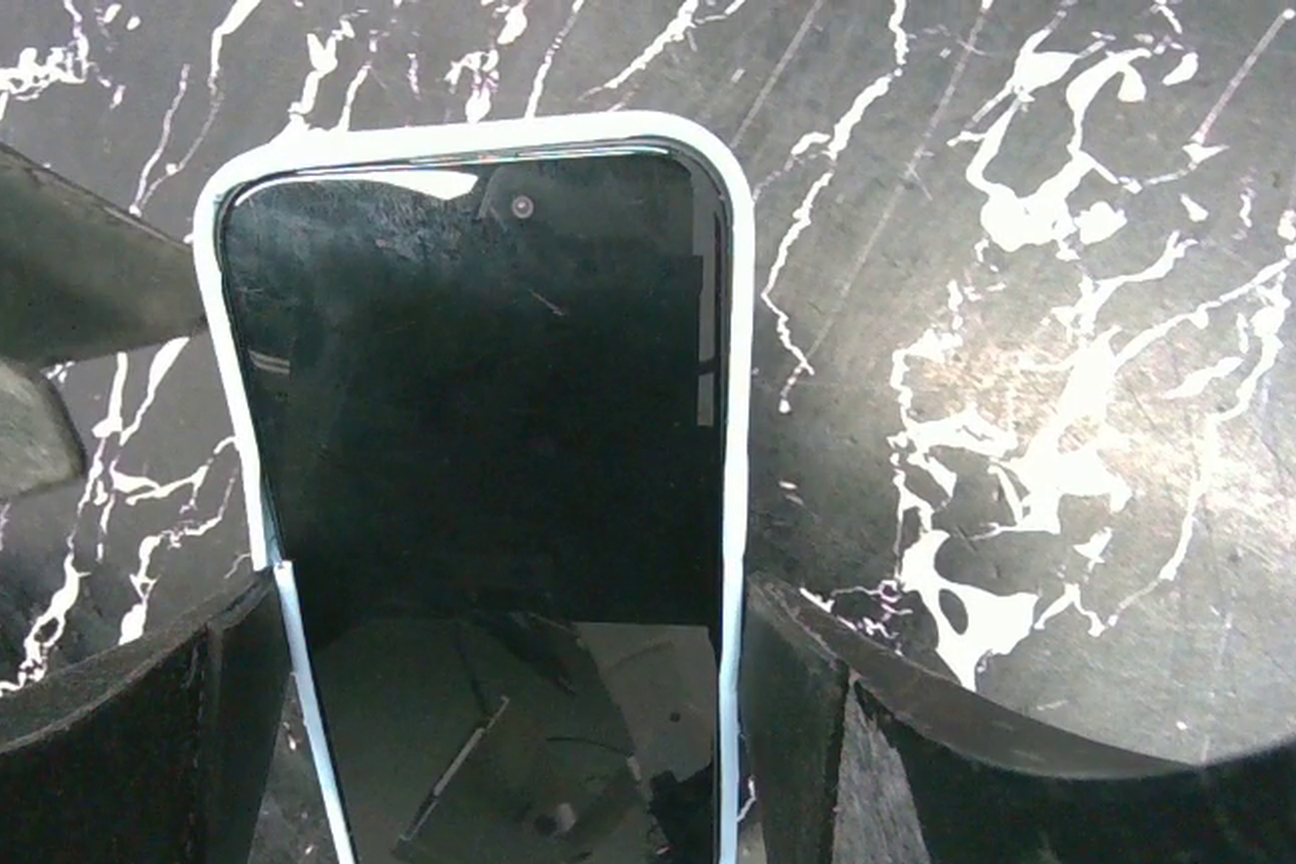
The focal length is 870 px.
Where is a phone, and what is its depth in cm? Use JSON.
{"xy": [480, 280], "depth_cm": 11.7}
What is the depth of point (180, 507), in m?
0.270
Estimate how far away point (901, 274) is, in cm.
18.3
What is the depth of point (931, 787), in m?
0.070
